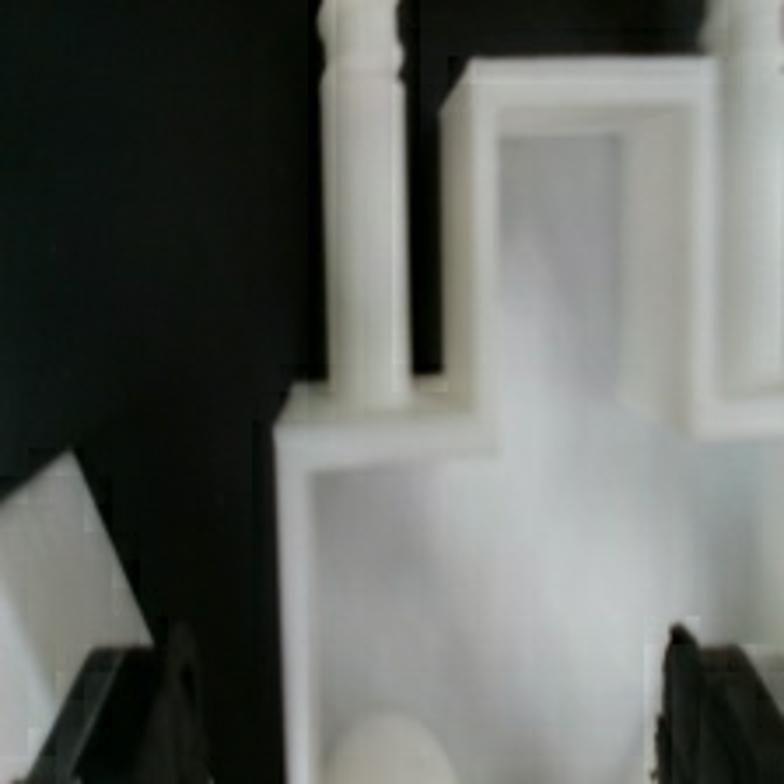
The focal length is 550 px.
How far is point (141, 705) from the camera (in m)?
0.071
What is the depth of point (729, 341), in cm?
10.1
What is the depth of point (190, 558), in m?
0.113
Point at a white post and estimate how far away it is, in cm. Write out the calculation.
Pixel: (362, 176)
Opposite edges: (323, 203), (404, 201)
Size in pixels = sqrt((404 - 323)^2 + (203 - 201)^2) = 81 px
True size: about 1.4 cm
Depth = focal length * true size / size in pixels = 550 * 1.4 / 81 = 9.5 cm
